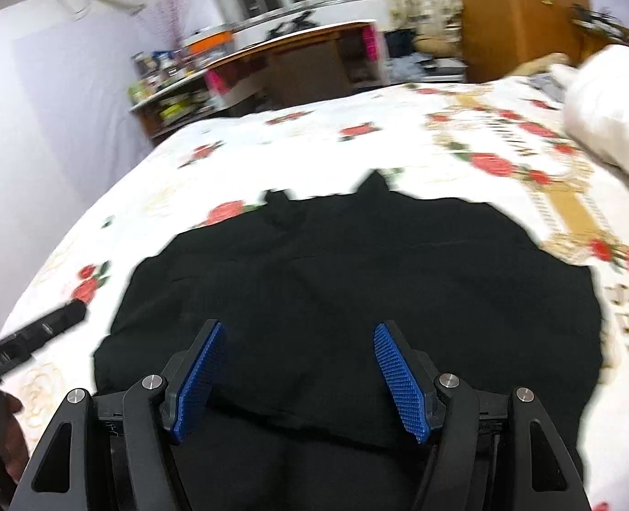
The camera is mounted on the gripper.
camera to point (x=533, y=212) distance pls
Roughly 0.322 m from the viewpoint.
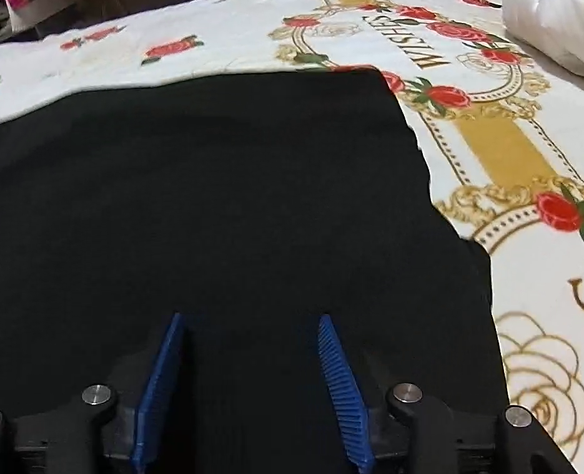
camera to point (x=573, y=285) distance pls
Roughly 0.215 m from the viewpoint.
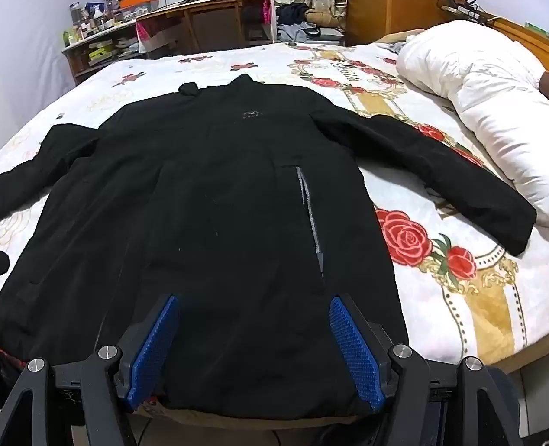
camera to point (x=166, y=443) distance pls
Roughly 0.393 m from the viewpoint.
